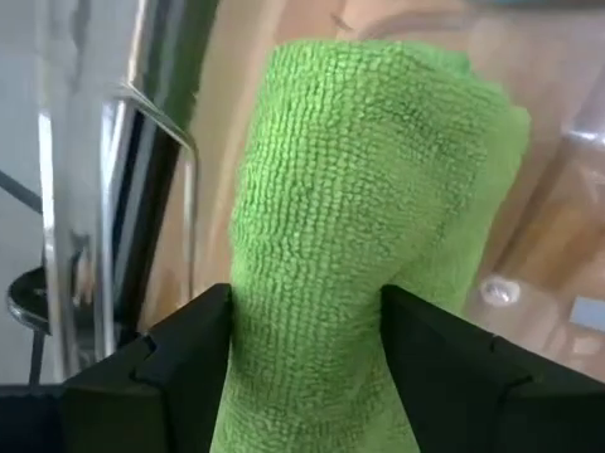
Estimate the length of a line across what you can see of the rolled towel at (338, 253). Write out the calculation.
True span ≈ 6.6 cm
Edge pixels: (232, 227), (470, 285)
Apparent span = sqrt((470 - 232)^2 + (285 - 227)^2) = 245 px
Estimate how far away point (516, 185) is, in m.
0.130
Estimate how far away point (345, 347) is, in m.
0.096
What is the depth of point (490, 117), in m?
0.096
